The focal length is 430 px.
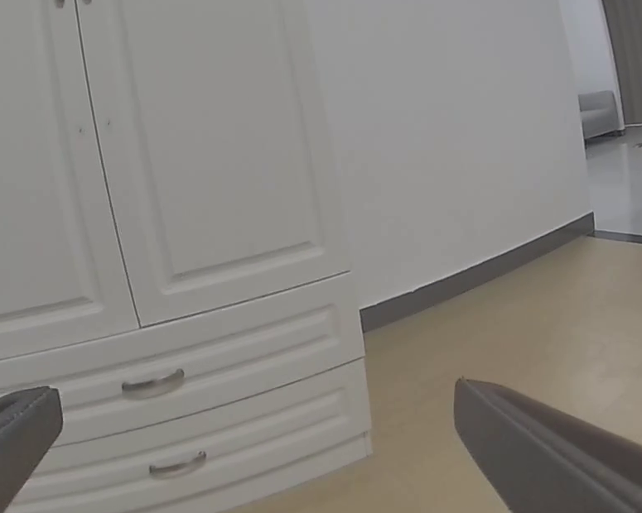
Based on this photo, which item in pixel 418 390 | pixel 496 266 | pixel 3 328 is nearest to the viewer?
pixel 3 328

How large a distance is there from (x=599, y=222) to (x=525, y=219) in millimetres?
718

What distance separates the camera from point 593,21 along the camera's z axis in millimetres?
4342

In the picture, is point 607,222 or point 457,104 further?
point 607,222

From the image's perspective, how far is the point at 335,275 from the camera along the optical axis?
2.668ft

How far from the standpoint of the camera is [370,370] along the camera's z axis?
51.41 inches

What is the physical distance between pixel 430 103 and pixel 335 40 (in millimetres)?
433

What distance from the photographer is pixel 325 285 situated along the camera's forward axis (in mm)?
805

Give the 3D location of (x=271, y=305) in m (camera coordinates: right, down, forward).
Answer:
(-0.086, 0.088, 0.766)

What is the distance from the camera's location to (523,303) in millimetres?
1538

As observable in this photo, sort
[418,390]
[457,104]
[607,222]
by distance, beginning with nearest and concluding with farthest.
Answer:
1. [418,390]
2. [457,104]
3. [607,222]

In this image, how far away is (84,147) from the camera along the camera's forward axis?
58.1cm

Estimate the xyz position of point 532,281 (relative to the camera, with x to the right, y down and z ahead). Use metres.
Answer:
(0.854, 0.120, 1.703)

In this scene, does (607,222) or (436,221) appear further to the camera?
(607,222)

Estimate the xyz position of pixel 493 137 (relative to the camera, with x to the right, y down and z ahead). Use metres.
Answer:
(0.707, -0.455, 1.662)

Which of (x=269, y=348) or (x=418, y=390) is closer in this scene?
(x=269, y=348)

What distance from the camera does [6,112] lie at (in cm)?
51.5

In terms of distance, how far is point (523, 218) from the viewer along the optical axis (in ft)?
5.981

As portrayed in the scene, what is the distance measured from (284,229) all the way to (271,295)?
4.70 inches

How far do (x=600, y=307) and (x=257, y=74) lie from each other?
4.421 ft

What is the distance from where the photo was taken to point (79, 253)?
0.611 meters

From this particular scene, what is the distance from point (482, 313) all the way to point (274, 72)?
118.8cm

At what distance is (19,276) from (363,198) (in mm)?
1088
